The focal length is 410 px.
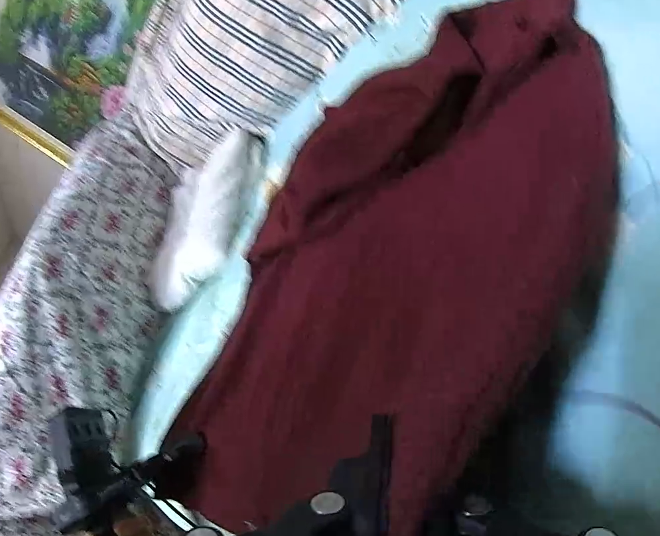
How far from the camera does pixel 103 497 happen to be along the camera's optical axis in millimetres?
251

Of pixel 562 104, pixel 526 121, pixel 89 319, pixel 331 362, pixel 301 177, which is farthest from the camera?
pixel 89 319

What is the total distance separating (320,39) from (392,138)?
442 millimetres

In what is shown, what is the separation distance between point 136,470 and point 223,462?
3.12 inches

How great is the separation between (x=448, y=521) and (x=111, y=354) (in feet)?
2.634

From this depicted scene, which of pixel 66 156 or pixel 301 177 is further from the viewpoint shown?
pixel 66 156

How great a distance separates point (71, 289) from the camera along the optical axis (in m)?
0.692

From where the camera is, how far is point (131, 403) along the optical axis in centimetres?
72.0

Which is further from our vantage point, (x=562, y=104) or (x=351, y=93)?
(x=351, y=93)

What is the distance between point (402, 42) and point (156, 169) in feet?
2.302

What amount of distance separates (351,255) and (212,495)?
22.2cm

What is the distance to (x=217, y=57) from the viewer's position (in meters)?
0.700

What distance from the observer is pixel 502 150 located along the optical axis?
20.2cm

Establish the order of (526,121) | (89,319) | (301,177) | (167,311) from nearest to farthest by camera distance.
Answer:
1. (526,121)
2. (301,177)
3. (89,319)
4. (167,311)

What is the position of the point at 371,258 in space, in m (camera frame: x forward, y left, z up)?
(0.280, -0.028, 0.006)

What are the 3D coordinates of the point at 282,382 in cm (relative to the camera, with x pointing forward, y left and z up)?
(29.6, 3.7, -8.5)

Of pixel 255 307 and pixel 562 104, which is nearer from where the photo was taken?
pixel 562 104

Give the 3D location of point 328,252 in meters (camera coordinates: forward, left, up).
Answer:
(0.362, 0.001, 0.014)

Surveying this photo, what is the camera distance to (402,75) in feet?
1.132

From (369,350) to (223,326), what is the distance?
37.2 cm

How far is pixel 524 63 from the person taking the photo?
0.218 meters

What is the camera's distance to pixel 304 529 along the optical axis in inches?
2.75

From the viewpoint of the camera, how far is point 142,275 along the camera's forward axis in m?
0.858
